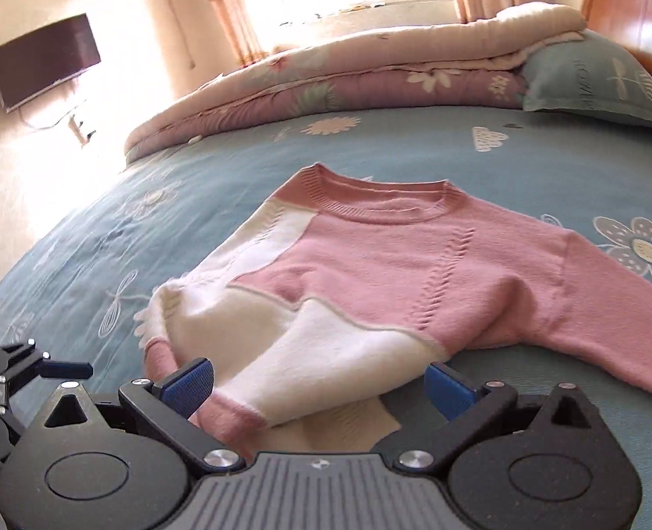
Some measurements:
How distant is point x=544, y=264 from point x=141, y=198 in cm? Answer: 89.3
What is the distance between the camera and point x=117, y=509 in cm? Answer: 3.4
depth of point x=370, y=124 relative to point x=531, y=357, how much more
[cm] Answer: 51.2
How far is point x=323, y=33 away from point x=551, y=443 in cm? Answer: 272.7
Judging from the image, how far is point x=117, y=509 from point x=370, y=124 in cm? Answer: 80.1
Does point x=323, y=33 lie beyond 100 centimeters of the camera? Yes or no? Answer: Yes.
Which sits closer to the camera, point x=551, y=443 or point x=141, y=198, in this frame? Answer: point x=551, y=443
